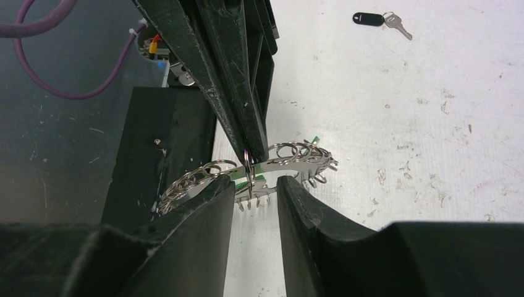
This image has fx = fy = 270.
Does the black-tagged key lie on the left-hand or right-hand side of the gripper?
Right

How far does the hand need to go straight ahead to be even with the black-tagged key? Report lengths in cm.
~34.2 centimetres

